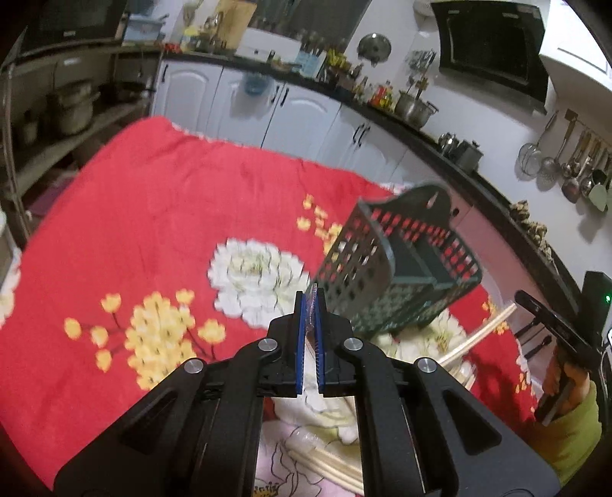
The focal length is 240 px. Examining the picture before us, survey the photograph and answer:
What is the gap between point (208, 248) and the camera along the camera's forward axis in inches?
9.36

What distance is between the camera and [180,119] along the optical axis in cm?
125.5

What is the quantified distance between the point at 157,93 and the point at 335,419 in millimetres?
1744

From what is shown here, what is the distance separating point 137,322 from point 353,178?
1.754ft

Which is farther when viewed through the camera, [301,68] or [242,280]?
[301,68]

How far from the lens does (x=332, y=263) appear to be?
214 mm

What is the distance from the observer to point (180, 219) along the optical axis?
249mm

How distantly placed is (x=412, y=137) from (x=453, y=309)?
0.696 m

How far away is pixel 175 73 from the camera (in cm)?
101.8

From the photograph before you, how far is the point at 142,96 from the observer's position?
0.952 m

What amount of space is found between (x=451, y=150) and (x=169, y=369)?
136.4 centimetres

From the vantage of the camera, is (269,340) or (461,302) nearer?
(269,340)

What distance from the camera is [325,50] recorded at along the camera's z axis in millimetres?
1498

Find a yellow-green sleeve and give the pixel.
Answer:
[573, 432]

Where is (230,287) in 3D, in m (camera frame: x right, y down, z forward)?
(-0.072, 0.042, 0.216)

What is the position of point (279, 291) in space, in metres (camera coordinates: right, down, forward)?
(-0.027, 0.049, 0.237)

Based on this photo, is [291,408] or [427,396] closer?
[427,396]

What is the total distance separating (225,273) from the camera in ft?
0.737
